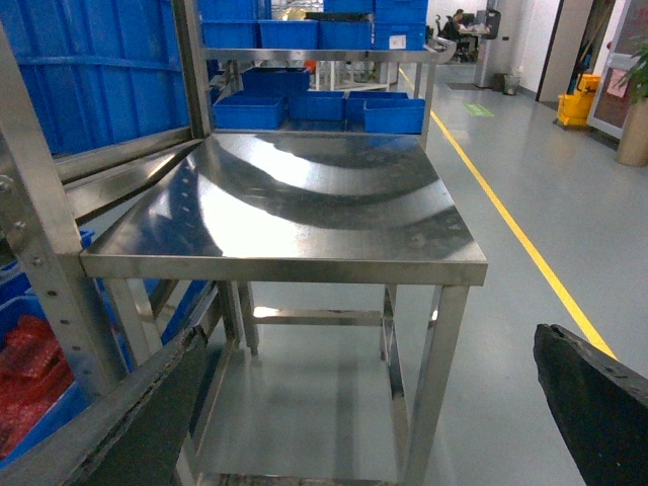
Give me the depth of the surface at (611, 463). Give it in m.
Roughly 0.077 metres.

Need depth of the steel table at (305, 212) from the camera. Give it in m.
Depth: 0.661 metres.

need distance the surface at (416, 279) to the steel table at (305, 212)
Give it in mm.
Close to 224 millimetres.

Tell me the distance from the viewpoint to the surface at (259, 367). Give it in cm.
Estimated at 139.0 centimetres.

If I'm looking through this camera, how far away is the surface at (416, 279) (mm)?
I'd say 533 millimetres.

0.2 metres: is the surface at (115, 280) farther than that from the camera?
yes

